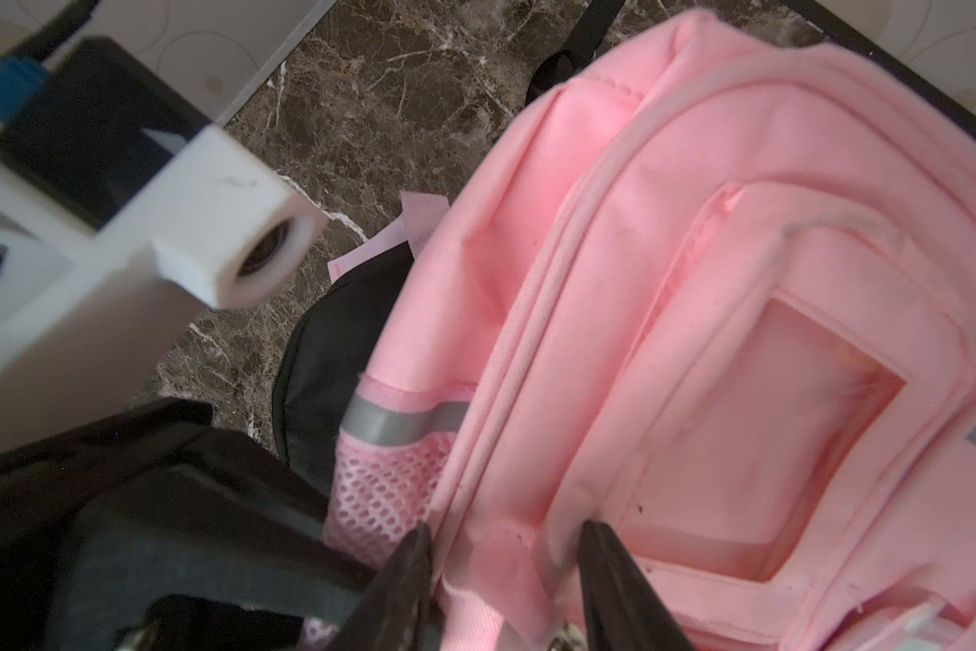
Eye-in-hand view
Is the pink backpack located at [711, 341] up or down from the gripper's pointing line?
You'd move up.

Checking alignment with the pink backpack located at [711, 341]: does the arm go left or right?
The answer is right.

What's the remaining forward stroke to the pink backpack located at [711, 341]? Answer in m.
Around 0.011 m to go.

